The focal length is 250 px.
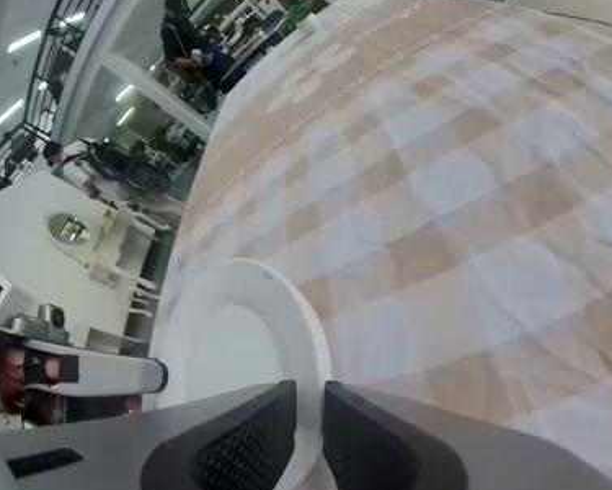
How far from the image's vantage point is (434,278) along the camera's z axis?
0.366 feet

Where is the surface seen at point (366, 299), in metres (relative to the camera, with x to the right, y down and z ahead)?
(0.033, 0.030, 0.130)

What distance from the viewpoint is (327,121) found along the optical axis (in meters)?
0.253

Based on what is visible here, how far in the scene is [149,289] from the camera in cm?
244.8

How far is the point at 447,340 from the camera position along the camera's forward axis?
0.095 m

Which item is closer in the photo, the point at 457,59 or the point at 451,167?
the point at 451,167

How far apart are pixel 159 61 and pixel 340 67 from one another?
15.823 feet

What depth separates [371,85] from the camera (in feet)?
0.770

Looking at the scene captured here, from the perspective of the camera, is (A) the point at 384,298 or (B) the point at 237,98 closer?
(A) the point at 384,298

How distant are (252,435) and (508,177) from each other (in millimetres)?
170

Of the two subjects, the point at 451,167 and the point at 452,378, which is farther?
the point at 451,167

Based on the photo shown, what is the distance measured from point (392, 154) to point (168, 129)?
16.663 ft

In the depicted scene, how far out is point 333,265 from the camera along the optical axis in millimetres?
156

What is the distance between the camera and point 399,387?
9.8cm

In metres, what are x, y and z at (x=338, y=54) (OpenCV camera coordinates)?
(0.051, -0.311, 0.344)

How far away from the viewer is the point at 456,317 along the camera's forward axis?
0.097 m

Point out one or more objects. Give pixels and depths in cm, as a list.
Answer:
- plate (226, 325): 14.7 cm

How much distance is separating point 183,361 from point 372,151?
215mm
